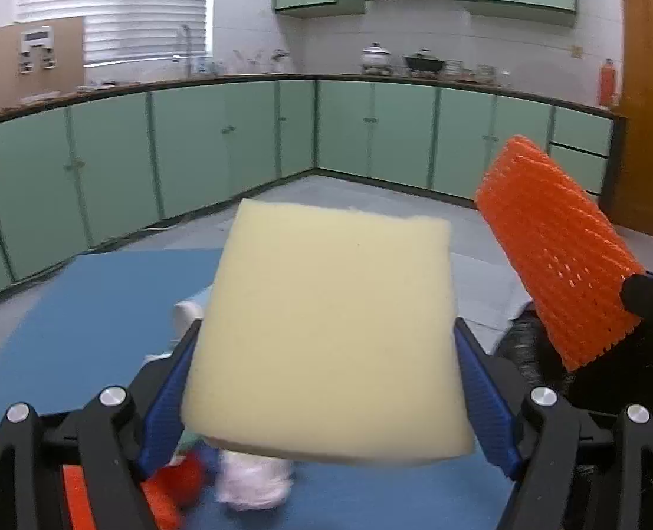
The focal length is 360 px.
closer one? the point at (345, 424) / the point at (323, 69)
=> the point at (345, 424)
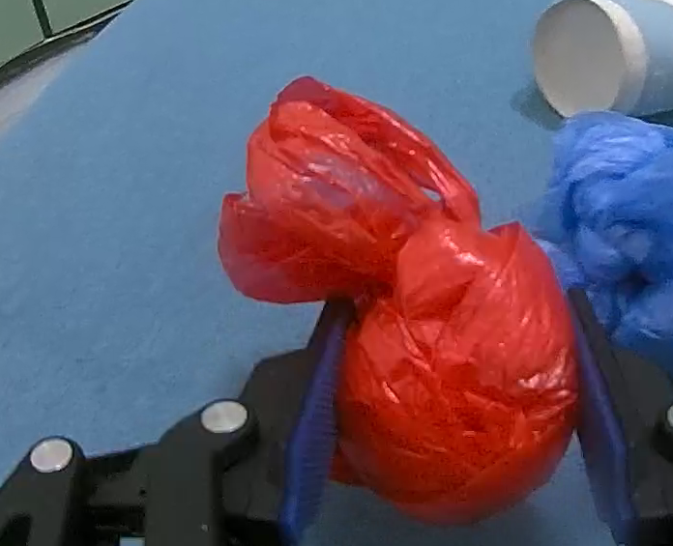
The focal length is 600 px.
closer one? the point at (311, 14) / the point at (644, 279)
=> the point at (644, 279)
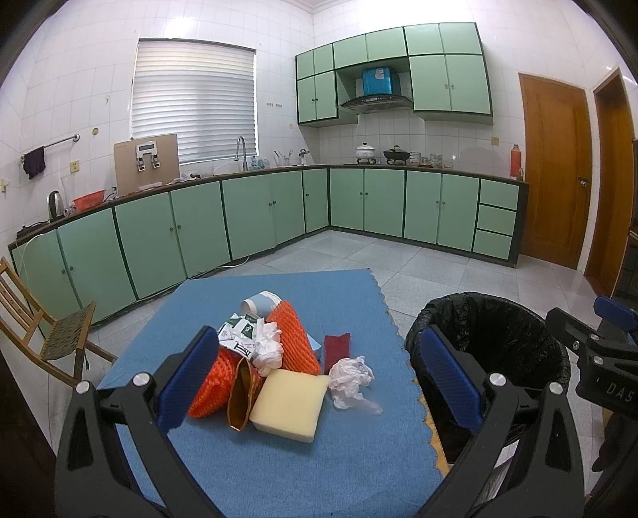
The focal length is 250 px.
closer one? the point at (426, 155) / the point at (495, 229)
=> the point at (495, 229)
